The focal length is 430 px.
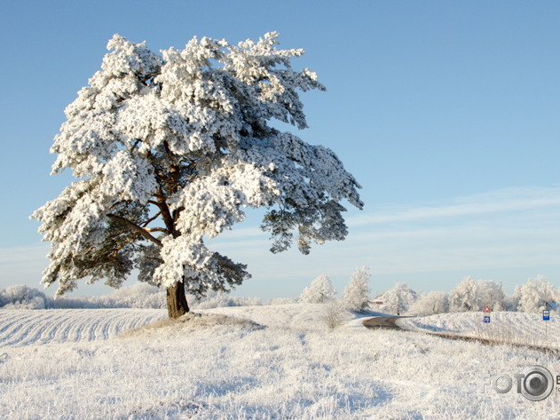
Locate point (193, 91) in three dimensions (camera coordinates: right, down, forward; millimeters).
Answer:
(-3258, -4462, 16366)

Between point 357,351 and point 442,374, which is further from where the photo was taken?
point 357,351

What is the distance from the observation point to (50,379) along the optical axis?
8.79m

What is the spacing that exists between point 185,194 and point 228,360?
7.33 meters

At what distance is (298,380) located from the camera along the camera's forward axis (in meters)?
8.67

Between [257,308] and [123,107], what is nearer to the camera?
[123,107]

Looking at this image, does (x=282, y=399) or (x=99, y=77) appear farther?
(x=99, y=77)

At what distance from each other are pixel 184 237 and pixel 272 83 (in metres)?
7.95

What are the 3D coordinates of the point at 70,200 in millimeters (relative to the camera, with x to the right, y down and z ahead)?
(-8286, -389, 17397)

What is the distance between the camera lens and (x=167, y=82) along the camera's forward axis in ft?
55.4

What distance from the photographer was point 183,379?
27.1ft

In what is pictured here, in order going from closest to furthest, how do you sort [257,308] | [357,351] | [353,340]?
[357,351], [353,340], [257,308]

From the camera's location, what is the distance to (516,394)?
789 cm

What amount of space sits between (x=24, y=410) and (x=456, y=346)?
11.4 m

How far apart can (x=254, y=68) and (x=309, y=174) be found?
539cm

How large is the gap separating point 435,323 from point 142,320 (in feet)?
120

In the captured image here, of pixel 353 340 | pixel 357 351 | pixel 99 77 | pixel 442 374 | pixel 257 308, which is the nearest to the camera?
pixel 442 374

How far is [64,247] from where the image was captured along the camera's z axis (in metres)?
16.4

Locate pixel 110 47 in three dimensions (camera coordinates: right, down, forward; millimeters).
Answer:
(-7083, -6794, 18335)

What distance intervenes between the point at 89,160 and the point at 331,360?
11.4 metres

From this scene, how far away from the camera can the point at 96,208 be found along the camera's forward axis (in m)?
16.1

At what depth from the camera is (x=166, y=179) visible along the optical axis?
782 inches

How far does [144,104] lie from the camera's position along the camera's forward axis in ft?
53.8
